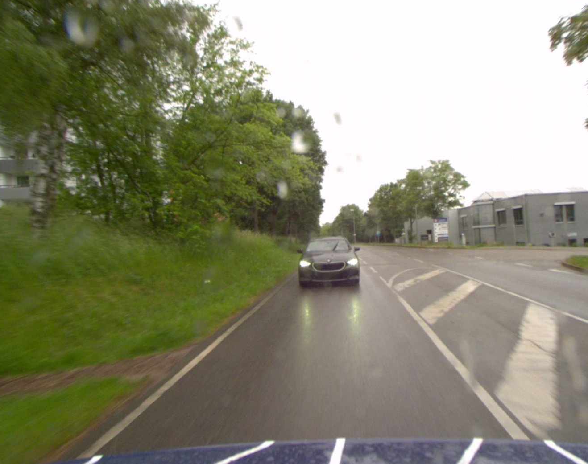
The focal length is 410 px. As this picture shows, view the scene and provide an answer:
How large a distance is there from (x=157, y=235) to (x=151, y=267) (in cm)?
513

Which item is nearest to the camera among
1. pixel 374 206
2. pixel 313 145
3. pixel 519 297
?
pixel 519 297

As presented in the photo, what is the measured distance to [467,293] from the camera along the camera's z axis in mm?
9648

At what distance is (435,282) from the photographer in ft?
38.7

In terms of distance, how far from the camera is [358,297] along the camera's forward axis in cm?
998

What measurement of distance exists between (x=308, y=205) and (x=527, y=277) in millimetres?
34771

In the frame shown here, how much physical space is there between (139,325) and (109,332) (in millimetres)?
755

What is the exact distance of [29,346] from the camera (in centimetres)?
614

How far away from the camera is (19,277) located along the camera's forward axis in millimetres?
8182

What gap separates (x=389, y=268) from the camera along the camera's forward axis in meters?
17.0

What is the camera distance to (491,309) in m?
7.63

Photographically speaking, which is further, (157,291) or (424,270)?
(424,270)

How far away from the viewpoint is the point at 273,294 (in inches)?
468

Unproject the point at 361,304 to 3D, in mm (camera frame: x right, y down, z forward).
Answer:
(1585, 1660, 9108)

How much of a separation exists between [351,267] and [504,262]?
8867 mm

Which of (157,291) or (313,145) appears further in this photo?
(313,145)

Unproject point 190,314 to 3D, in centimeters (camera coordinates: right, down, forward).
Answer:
(-213, 177, 901)

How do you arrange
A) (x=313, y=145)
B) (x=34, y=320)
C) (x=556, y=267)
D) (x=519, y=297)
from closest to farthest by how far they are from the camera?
(x=34, y=320)
(x=519, y=297)
(x=556, y=267)
(x=313, y=145)

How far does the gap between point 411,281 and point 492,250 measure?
663 inches

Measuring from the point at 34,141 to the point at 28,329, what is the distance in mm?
5505

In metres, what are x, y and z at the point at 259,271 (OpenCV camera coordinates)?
(-1.49, 1.92, 19.79)

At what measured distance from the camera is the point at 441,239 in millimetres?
37335

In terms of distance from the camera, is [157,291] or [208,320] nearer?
[208,320]
